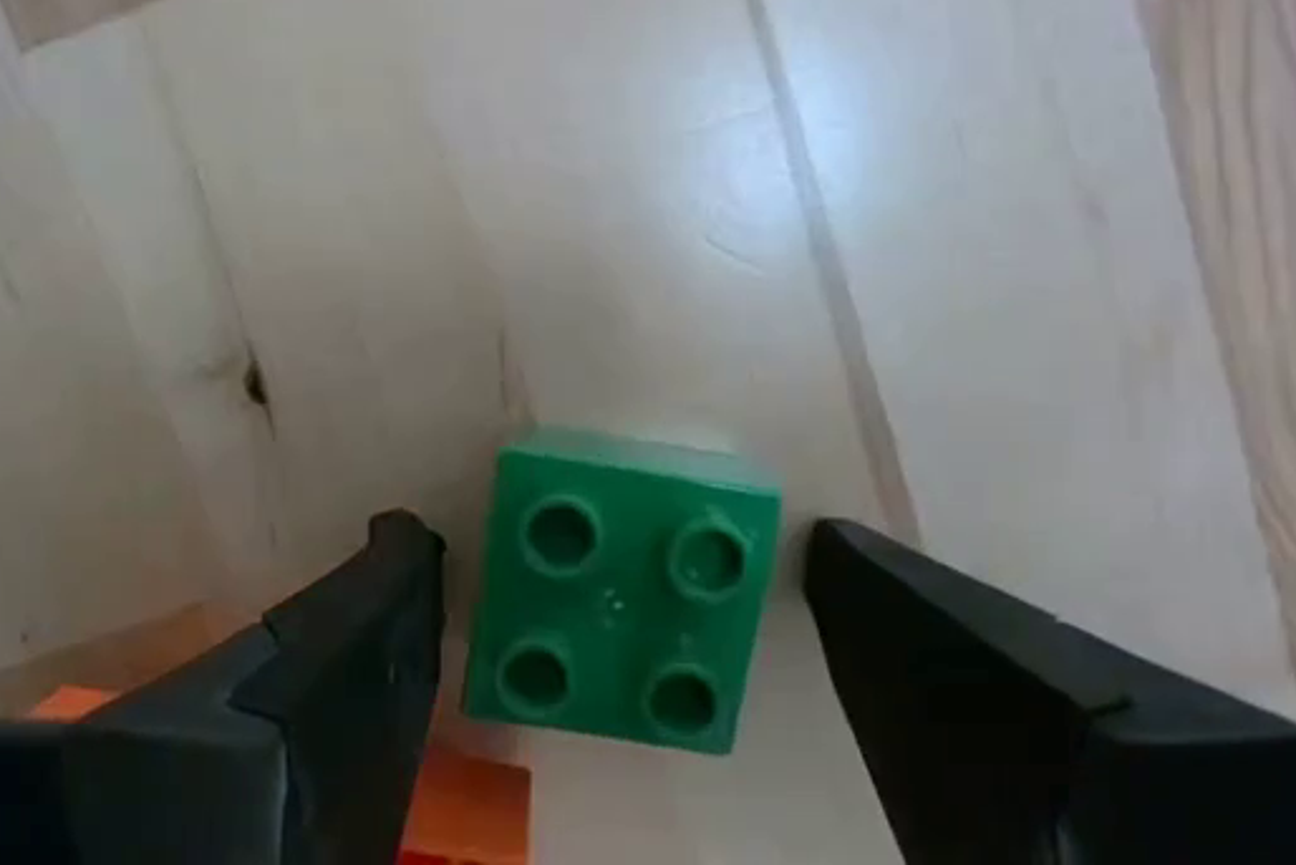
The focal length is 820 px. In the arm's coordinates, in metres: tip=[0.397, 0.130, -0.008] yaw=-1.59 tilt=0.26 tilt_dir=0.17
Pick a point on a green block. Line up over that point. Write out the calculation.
Green block: pixel (631, 523)
Where the gripper would land: (637, 557)
Offset right in the image ≈ -0.001 m
Offset up in the image ≈ 0.010 m
Image right, in the arm's axes = (cos(yaw), sin(yaw)) = (cos(-1.59), sin(-1.59)) = (-0.019, -1.000)
Image up, in the arm's axes = (-sin(yaw), cos(yaw)) = (1.000, -0.019)
Move = offset right · image right + offset up · image up = -0.001 · (-0.019, -1.000) + 0.010 · (1.000, -0.019) = (0.010, 0.001) m
Target = tip + move = (0.397, 0.130) + (0.010, 0.001) = (0.407, 0.131) m
Distance to move = √(0.010² + 0.001²) = 0.010 m
Lined up before the move (within 0.02 m)? 0.010 < 0.02, so yes
